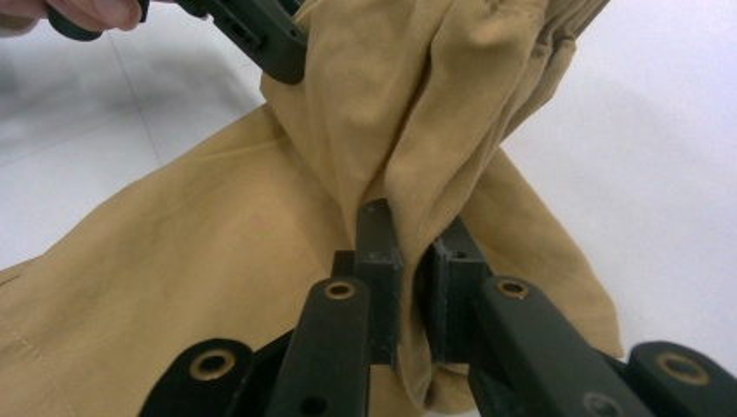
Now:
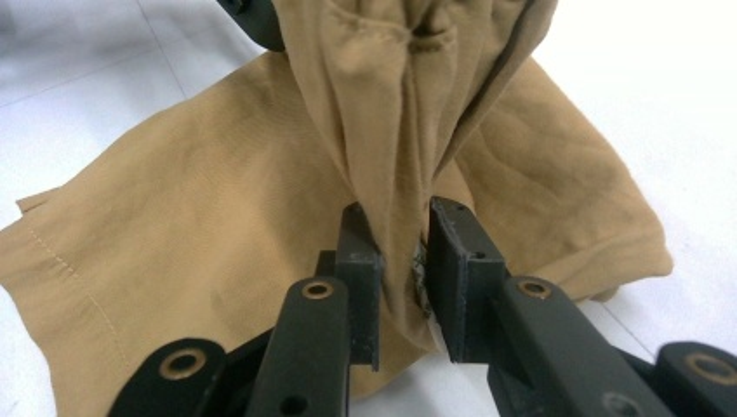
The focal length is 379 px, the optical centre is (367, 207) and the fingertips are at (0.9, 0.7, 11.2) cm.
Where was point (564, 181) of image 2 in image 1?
[530, 258]
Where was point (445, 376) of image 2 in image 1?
out of view
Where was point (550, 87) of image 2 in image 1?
[514, 171]
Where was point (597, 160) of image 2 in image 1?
[559, 242]
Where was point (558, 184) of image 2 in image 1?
[524, 260]
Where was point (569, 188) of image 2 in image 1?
[535, 265]
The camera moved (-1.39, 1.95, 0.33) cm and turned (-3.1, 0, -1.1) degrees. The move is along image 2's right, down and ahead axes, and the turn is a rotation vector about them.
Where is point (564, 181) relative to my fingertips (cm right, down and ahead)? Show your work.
Same point in image 1: (530, 258)
Lens distortion: small
With the camera's turn undone = (530, 258) rotated by (3.1, 0, 1.1) degrees = (528, 240)
Parallax in y = 240 - 181 = 59 px
Pixels from centre = 240 - 207 = 33 px
Depth = (focal length · move down - pixels from centre · move ahead) / parallax = (379 · 1.95 - 33 · 0.33) / 59 = (739.05 - 10.89) / 59 = 728.16 / 59 = 12.3 cm
Right of the camera = (x - centre x) · depth / focal length = (564 - 367) · 12.3 / 379 = 6.4 cm
Down from the camera = (y - centre y) · depth / focal length = (181 - 207) · 12.3 / 379 = -0.8 cm
From the fingertips = (right, down, depth) - fingertips = (6.4, -0.8, 12.3) - (0.9, 0.7, 11.2) = (5.5, -1.5, 1.1) cm
Between the fingers? no
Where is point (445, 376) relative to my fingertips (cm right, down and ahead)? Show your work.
Same point in image 1: out of view, so can't triangulate
Depth ≈ 12.6 cm
Right of the camera = (x - centre x) · depth / focal length = (445 - 367) · 12.6 / 379 = 2.6 cm
Down from the camera = (y - centre y) · depth / focal length = (376 - 207) · 12.6 / 379 = 5.6 cm
From the fingertips = (right, down, depth) - fingertips = (2.6, 5.6, 12.6) - (0.9, 0.7, 11.2) = (1.7, 4.9, 1.4) cm
Between the fingers? no
